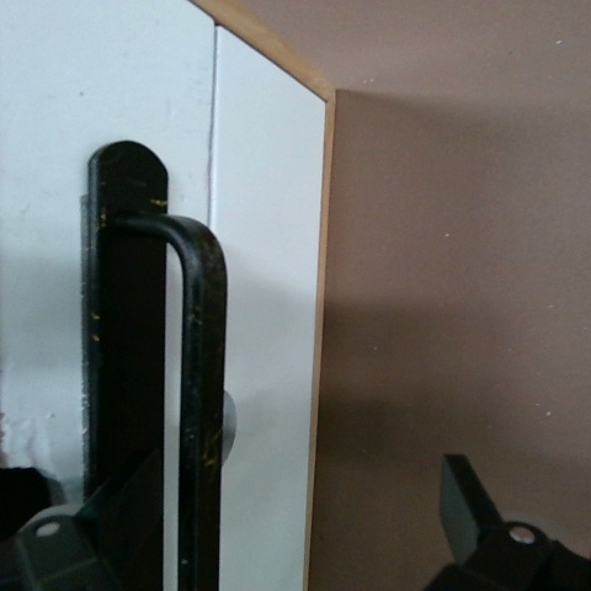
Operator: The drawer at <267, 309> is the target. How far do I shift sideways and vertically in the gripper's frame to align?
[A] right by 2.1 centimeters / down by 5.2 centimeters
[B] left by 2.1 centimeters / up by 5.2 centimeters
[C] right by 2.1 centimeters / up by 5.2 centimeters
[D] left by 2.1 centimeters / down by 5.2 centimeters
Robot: B
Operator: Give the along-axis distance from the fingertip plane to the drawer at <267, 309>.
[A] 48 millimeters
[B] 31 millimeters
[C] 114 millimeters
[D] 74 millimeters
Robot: D
